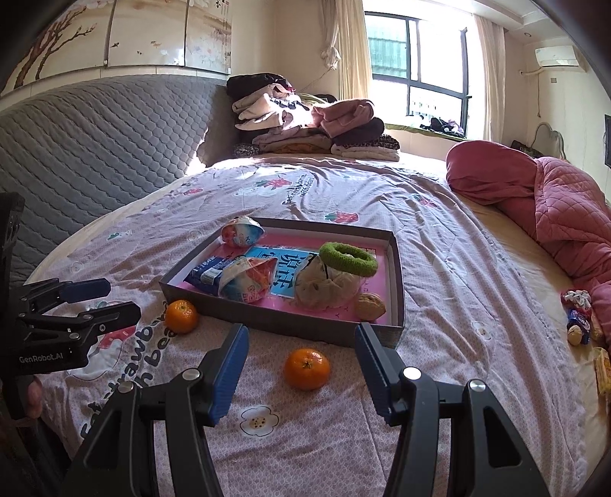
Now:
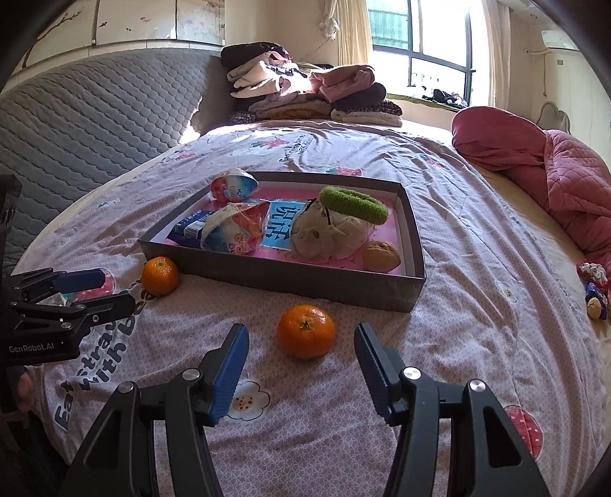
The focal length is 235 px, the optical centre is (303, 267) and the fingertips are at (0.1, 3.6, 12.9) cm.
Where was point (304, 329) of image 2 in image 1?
[305, 367]
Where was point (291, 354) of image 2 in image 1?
[295, 386]
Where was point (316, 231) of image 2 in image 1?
[315, 284]
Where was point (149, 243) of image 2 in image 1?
[170, 287]
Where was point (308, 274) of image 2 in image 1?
[309, 322]
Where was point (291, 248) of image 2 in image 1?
[295, 297]
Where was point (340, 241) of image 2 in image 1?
[336, 292]
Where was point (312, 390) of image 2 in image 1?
[312, 413]
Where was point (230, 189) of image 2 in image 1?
[239, 236]
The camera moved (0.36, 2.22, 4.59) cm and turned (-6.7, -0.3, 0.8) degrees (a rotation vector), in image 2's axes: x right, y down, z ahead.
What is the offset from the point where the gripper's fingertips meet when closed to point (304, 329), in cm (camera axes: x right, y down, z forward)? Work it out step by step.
Same point in image 1: (305, 367)
Lens distortion: small
With the camera's turn undone = (305, 367) rotated by (6.7, 0.3, -0.8) degrees = (307, 336)
Shift in y = 336 - 329 = 7 px, too small to triangulate
Depth ~ 14.5 cm
Right of the camera = (x - centre x) * depth / focal length = (304 - 303) * 14.5 / 235 = 0.1 cm
Down from the camera = (y - centre y) * depth / focal length = (329 - 267) * 14.5 / 235 = 3.8 cm
Offset = (right, down, depth) - fingertips = (0.1, 3.8, 14.5) - (0.1, 3.6, 12.9) = (0.0, 0.2, 1.6) cm
Is that point where the fingertips would close? maybe
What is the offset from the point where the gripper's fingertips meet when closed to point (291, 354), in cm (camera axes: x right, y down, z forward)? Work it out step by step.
Same point in image 1: (295, 386)
Lens distortion: small
With the camera's turn undone = (295, 386) rotated by (6.7, 0.3, -0.8) degrees = (298, 353)
Shift in x = 298 - 291 = 7 px, too small to triangulate
Depth ~ 14.9 cm
Right of the camera ~ -0.8 cm
Down from the camera ~ 5.8 cm
Offset = (right, down, depth) - fingertips = (-0.8, 5.8, 14.9) - (0.1, 3.6, 12.9) = (-0.9, 2.2, 2.0) cm
Is that point where the fingertips would close? no
